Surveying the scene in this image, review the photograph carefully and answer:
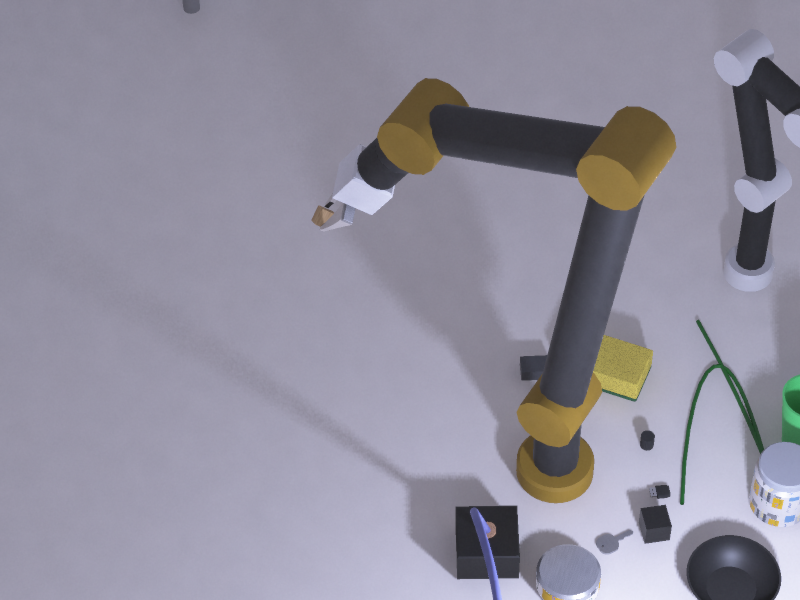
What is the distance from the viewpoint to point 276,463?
9.620 feet

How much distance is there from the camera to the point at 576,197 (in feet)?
10.614

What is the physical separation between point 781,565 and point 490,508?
0.394 m

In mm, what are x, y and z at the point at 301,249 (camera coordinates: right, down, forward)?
(-148, -76, 3178)

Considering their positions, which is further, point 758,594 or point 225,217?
point 225,217

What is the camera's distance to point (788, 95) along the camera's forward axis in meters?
2.823

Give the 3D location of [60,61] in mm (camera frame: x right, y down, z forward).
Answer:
(-551, -387, 3441)

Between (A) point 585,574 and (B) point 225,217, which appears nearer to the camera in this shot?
(A) point 585,574

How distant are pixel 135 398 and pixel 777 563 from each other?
923mm

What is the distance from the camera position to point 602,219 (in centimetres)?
242.6

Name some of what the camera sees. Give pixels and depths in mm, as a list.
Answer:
- key (611,542): 2837 mm

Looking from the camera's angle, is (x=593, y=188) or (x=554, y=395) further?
(x=554, y=395)

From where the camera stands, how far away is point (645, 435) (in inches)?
115.15

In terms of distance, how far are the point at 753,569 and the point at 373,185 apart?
2.375 ft

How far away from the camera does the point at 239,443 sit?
2955mm

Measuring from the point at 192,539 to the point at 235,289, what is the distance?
0.438 metres

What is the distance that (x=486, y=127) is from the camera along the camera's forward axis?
97.21 inches

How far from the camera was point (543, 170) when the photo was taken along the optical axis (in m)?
2.436
